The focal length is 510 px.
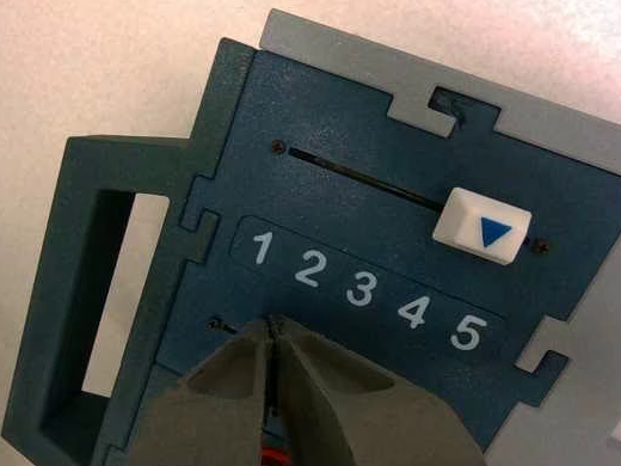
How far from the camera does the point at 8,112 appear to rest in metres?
0.238

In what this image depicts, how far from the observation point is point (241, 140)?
13.8 centimetres

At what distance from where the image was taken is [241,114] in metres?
0.136

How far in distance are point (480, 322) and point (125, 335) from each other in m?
0.186

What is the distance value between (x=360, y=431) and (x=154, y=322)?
9.5 centimetres

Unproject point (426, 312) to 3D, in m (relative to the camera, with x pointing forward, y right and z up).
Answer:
(0.142, 0.031, -0.021)

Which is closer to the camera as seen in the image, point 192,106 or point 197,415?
point 197,415

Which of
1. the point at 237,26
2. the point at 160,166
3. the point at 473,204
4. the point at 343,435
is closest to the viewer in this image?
the point at 343,435

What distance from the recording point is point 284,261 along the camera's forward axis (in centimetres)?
14.3

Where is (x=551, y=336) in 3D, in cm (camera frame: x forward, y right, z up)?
(14.0, 6.1, -2.7)

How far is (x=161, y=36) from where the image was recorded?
0.222 metres

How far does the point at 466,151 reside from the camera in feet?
0.433

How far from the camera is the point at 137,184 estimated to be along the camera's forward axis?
0.474ft

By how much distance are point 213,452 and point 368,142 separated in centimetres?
8.9

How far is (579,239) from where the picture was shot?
134mm

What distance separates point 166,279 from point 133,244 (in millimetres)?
107

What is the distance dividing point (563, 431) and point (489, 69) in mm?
134

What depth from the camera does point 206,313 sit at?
15.0cm

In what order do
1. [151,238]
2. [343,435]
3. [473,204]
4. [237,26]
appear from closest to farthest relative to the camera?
[343,435], [473,204], [237,26], [151,238]

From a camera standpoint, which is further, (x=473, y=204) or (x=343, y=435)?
(x=473, y=204)

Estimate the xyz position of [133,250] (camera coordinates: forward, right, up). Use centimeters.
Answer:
(24.6, -8.9, -0.9)

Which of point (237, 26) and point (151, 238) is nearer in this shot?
point (237, 26)

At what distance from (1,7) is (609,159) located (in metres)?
0.256
